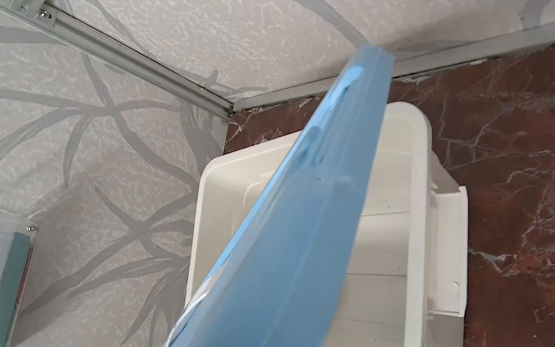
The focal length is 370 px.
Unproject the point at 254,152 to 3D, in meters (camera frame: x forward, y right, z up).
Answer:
(0.463, -0.028, 0.020)

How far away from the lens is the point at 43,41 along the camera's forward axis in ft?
2.19

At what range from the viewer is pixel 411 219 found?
294mm

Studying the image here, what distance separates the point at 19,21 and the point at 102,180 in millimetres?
264

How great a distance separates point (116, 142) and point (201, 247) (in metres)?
0.34

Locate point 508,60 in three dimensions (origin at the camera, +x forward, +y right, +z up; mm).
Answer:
(451, 266, 118)

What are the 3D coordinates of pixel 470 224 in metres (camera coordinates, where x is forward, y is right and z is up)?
(0.423, 0.221, -0.057)

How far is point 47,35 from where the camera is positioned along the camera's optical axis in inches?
26.46

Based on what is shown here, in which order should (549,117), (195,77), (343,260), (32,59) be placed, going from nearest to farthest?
(343,260), (549,117), (32,59), (195,77)

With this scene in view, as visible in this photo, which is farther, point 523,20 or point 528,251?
point 523,20

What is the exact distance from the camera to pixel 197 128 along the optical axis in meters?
0.86

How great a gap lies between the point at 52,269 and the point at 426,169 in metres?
0.65

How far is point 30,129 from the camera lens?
0.65 m

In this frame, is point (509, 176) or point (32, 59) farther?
point (32, 59)

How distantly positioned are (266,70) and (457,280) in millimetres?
526

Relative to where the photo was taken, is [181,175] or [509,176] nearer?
[509,176]

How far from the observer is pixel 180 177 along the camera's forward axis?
32.72 inches

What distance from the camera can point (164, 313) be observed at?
79.2 centimetres

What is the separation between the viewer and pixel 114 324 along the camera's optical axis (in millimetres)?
723

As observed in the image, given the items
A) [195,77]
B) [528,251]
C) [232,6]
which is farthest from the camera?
[195,77]

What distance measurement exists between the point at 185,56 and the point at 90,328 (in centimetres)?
51.5

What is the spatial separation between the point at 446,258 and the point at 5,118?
67.9 centimetres

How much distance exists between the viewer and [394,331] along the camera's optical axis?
446 millimetres
